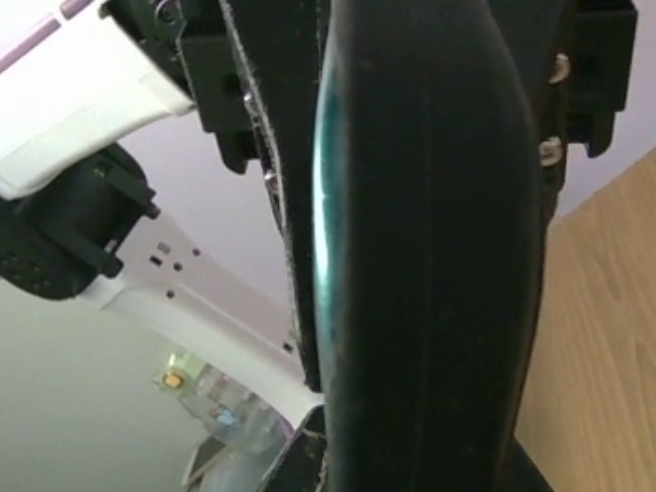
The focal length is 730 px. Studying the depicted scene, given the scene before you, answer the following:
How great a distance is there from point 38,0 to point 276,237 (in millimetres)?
349

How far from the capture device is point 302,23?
12.8cm

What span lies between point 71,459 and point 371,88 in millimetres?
1224

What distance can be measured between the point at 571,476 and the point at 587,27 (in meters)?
0.43

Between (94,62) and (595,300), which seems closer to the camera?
(94,62)

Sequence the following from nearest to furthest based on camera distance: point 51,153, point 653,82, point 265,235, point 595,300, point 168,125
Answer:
point 51,153 < point 595,300 < point 653,82 < point 168,125 < point 265,235

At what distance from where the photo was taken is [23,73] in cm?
35.8

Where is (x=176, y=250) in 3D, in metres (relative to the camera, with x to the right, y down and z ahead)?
(-0.098, 0.002, 0.488)

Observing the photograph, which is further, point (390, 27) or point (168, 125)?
point (168, 125)

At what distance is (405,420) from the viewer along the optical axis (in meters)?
0.05

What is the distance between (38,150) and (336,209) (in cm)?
37.5

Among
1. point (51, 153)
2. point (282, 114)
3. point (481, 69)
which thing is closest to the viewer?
point (481, 69)

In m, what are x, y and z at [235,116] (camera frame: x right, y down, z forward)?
(-0.023, -0.033, 0.184)

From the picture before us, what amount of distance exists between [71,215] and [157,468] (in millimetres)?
799

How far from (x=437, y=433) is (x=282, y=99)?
0.266ft

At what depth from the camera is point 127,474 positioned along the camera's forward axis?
116.7 centimetres

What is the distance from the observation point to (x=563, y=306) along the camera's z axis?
0.64 m

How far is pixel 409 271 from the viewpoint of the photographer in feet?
0.15

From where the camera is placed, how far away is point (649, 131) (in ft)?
2.35

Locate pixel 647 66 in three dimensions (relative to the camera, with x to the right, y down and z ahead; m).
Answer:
(0.313, -0.176, 0.676)

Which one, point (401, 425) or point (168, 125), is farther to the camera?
point (168, 125)

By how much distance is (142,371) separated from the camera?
1.04 metres

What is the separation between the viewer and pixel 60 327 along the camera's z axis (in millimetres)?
1004
